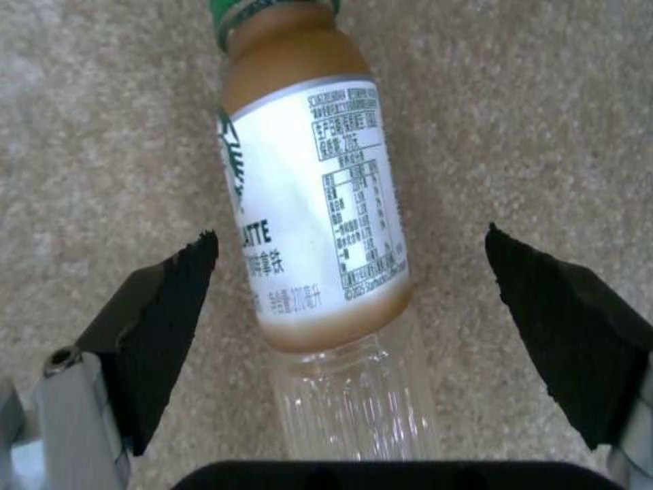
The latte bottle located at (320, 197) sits 9.6 cm from the camera.
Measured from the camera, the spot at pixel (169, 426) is 14.6 cm away.
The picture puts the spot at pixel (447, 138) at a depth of 14.6 cm.
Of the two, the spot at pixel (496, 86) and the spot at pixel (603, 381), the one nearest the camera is the spot at pixel (603, 381).
